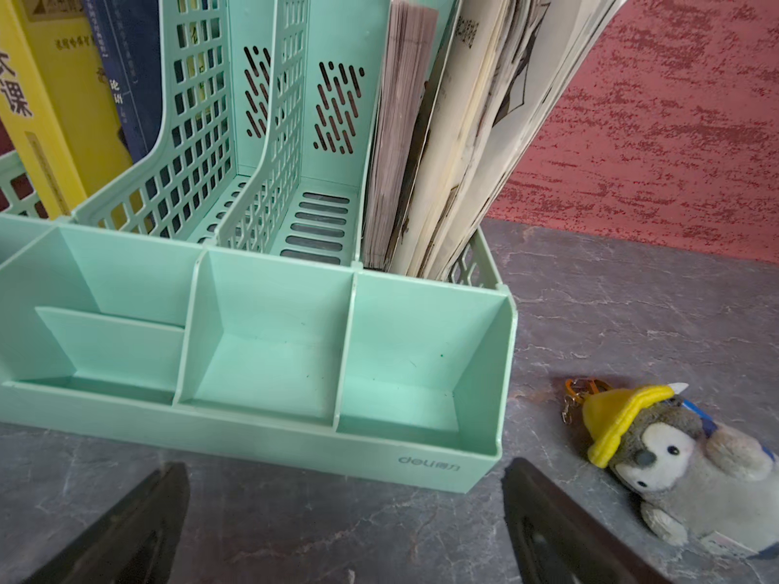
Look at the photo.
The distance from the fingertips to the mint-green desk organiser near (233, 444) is 10.3 cm.
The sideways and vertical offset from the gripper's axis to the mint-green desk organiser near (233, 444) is 5.9 cm left and 6.0 cm down.
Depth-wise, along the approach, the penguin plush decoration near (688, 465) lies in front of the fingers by 4.8 cm.
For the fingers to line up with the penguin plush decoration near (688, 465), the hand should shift 17.5 cm right.
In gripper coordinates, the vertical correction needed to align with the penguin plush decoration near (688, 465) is 6.2 cm down.
